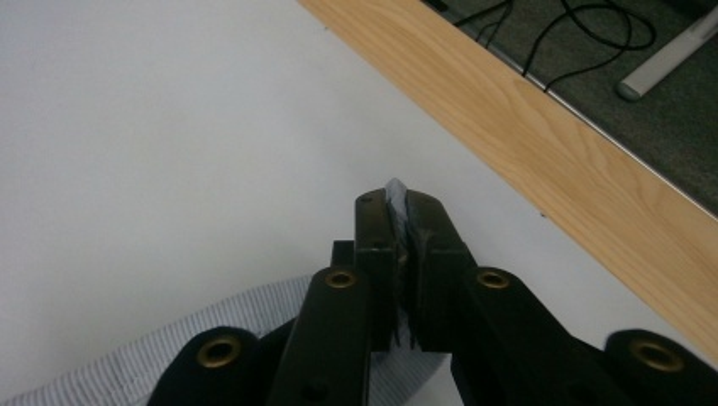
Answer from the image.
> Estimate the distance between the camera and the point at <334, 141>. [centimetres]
23.0 cm
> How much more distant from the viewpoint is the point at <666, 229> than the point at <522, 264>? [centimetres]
3.6 cm
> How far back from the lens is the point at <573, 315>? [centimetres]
19.0 cm
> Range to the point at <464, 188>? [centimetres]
21.9 cm
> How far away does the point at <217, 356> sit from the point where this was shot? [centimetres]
6.0 cm
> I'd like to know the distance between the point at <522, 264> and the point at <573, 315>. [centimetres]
3.5 cm
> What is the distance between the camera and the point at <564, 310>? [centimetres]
19.1 cm
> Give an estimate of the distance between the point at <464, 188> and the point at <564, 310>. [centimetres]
8.3 cm
